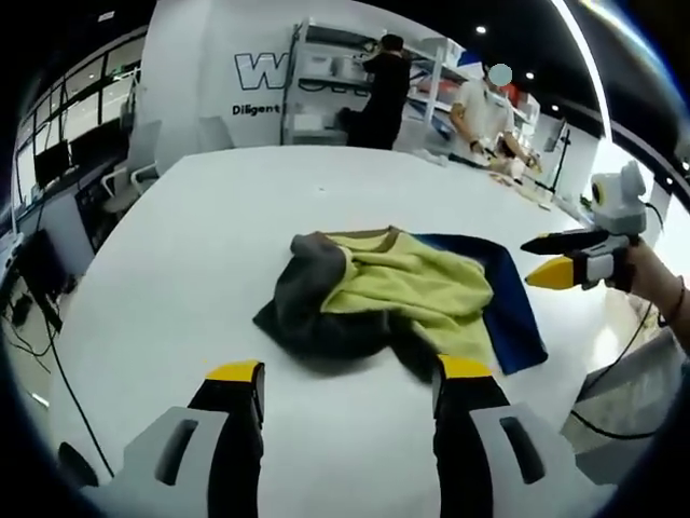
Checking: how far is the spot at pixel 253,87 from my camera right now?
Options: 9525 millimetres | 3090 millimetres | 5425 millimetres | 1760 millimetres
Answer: 1760 millimetres
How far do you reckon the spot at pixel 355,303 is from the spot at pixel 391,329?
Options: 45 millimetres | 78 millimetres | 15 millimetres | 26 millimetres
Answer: 45 millimetres
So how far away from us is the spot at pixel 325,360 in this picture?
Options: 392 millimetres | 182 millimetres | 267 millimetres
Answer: 182 millimetres
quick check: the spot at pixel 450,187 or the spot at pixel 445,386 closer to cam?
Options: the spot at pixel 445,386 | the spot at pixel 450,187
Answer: the spot at pixel 445,386
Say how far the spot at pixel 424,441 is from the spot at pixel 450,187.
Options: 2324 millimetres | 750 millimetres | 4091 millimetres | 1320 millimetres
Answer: 750 millimetres
